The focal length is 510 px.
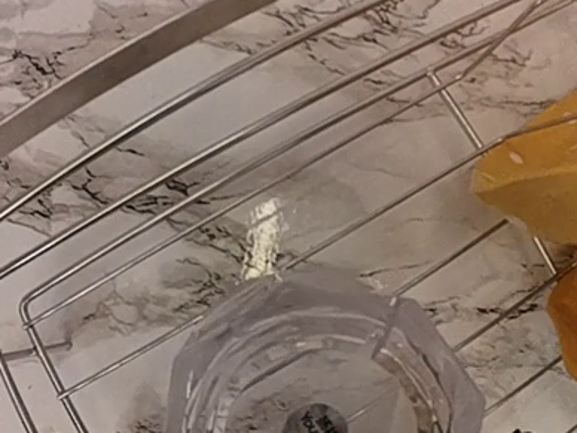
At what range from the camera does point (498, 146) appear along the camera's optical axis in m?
0.199

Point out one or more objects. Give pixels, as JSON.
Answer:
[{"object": "clear glass", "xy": [321, 424]}]

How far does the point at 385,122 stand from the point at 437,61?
0.044 meters

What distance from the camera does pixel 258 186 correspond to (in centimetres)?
22.0

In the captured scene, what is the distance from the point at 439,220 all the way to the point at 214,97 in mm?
114

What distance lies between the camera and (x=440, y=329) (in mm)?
210

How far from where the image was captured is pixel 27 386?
0.652 ft

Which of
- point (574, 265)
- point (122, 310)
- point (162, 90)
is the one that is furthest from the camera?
point (162, 90)

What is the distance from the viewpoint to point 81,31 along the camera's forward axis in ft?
0.766

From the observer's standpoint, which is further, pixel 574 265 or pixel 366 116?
pixel 366 116

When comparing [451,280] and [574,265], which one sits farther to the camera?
[451,280]

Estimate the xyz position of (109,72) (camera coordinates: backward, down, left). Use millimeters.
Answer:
(-113, -34, 42)

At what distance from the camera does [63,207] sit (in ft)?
0.706

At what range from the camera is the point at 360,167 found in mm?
223

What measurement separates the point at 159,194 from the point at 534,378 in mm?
187

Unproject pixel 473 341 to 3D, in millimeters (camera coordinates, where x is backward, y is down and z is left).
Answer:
(-209, 54, -81)

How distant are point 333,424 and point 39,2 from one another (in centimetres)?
25.4

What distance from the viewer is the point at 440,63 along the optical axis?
236 millimetres
